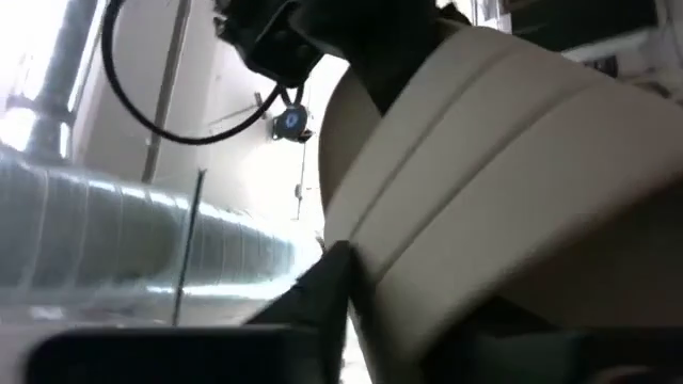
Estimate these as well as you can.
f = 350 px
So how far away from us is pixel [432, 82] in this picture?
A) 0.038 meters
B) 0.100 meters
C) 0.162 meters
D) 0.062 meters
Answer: B)
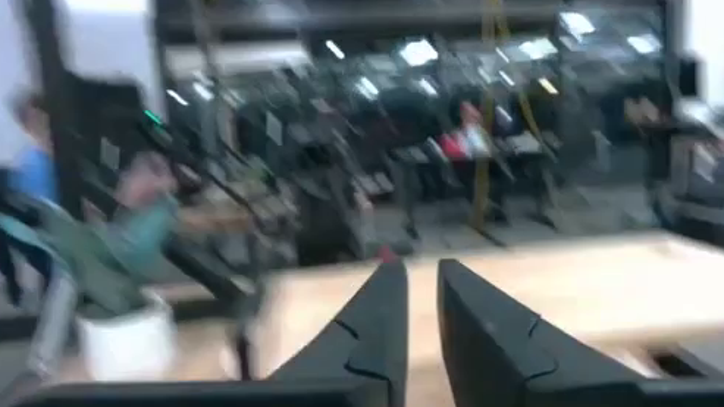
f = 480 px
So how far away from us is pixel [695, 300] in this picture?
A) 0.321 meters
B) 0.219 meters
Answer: A)
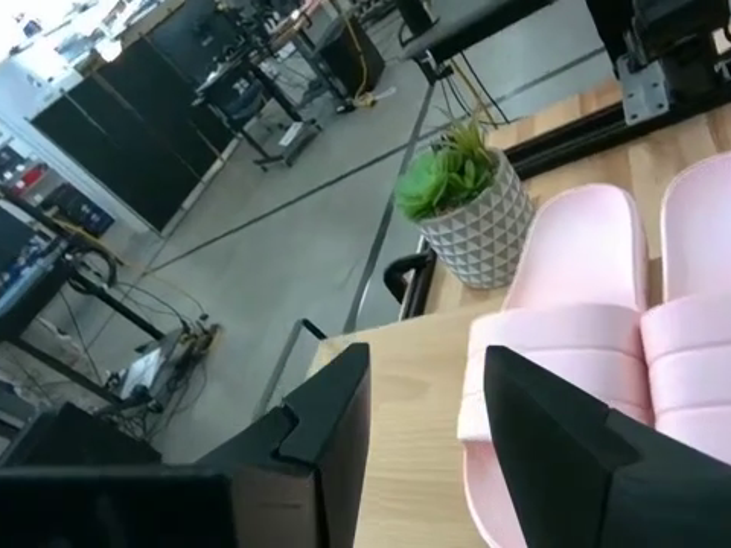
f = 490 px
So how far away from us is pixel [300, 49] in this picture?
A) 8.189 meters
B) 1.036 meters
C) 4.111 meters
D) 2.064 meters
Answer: C)
